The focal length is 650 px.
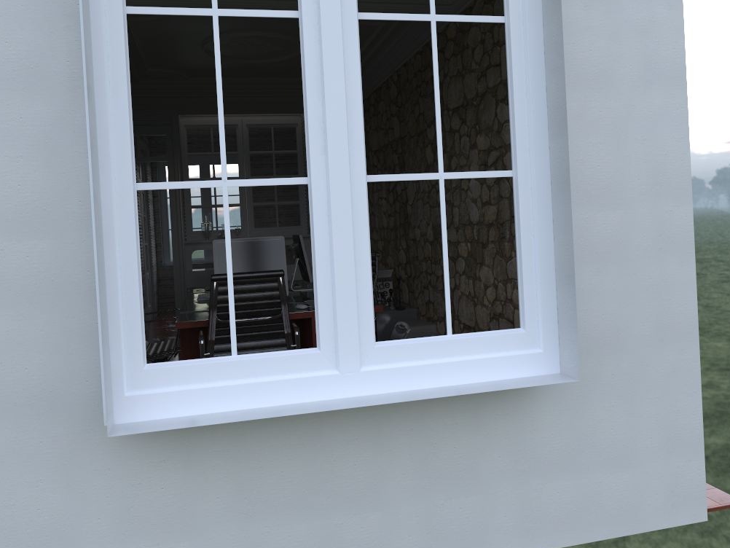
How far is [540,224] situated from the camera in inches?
89.6

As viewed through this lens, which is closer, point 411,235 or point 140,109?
point 411,235

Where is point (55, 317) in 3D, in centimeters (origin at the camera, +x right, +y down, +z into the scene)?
(-98, 14, 205)

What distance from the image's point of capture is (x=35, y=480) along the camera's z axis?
207 cm

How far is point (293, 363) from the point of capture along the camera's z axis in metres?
2.11

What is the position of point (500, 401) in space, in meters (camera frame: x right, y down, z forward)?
(0.50, 0.47, 2.42)

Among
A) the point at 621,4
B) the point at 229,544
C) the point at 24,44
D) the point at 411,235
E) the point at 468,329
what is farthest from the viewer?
the point at 411,235

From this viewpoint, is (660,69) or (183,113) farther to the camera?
(183,113)

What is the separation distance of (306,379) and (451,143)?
130 inches

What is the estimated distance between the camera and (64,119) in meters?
2.02

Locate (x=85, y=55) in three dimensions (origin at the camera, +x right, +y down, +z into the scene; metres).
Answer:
(-0.79, -0.62, 1.80)

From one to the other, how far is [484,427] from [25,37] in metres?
2.03

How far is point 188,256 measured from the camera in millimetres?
7623

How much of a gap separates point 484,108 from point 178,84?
4.19 meters

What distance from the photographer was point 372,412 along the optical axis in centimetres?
231

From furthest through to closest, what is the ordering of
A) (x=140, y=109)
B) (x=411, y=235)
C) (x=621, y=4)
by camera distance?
(x=140, y=109) → (x=411, y=235) → (x=621, y=4)

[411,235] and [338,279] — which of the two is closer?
[338,279]

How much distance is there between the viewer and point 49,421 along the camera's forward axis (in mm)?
2068

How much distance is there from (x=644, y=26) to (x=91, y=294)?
7.43 ft

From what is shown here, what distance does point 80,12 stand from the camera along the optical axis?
74.5 inches

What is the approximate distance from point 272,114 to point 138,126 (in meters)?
1.61

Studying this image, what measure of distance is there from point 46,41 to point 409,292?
4.70 metres

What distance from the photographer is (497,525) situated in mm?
2447
